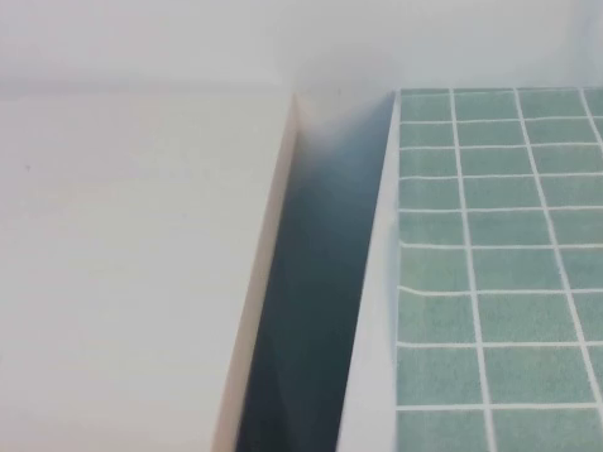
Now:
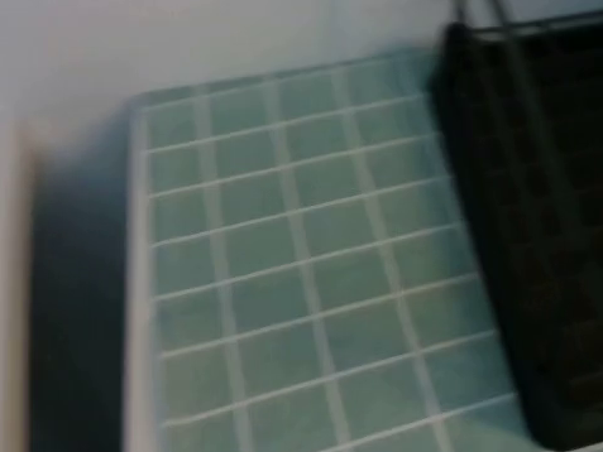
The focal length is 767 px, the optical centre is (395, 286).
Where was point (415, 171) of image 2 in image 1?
out of view
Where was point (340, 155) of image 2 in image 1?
[586, 145]
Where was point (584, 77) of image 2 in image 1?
out of view
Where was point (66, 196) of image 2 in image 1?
[320, 178]
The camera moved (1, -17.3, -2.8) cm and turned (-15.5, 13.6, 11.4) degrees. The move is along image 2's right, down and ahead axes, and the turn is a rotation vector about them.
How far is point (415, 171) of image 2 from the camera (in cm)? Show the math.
Same point in image 1: out of view, so can't triangulate
Depth by eye ≈ 55.4 cm
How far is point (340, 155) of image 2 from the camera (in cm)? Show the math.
Same point in image 1: (586, 145)
Lens distortion: small
Corrected for the turn = (586, 145) rotated by (15.5, -13.6, -11.4) degrees = (354, -99)
Parallax in y = -99 - 155 = -254 px
Pixels from centre = -99 - 286 = -385 px
Depth = (focal length × move down - pixels from centre × move ahead) / parallax = (767 × (-17.3) - (-385) × (-2.8)) / (-254) = (-13269.1 - 1078) / (-254) = -14347.1 / (-254) = 56.5 cm
